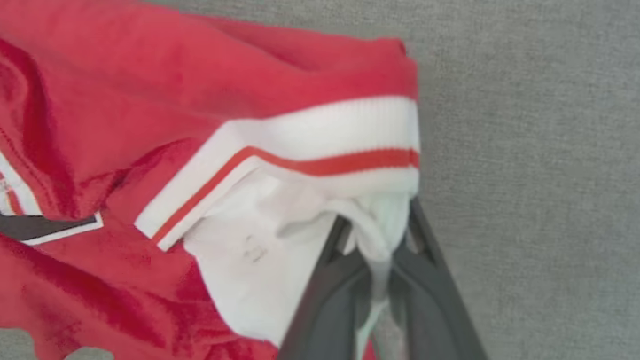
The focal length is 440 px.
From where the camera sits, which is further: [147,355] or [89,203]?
[147,355]

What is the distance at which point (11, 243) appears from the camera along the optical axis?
0.217 meters

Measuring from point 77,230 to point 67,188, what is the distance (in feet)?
0.061

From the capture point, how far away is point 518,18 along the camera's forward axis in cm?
19.5

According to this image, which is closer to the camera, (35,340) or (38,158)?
(38,158)

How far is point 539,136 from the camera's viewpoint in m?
0.197

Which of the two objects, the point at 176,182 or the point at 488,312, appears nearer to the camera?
the point at 176,182

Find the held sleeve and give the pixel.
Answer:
(253, 257)

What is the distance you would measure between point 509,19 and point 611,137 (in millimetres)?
77

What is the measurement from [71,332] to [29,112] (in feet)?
0.351

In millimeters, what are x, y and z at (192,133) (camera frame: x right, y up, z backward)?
(-49, 18, -176)

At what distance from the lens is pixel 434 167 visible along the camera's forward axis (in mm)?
204

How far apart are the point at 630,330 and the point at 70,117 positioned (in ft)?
0.925

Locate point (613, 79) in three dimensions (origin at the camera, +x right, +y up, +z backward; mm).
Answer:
(142, 49, -192)

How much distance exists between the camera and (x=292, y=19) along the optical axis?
205 mm

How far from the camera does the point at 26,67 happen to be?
0.187 m

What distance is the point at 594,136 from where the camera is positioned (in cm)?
19.5

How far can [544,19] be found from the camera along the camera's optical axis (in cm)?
19.4
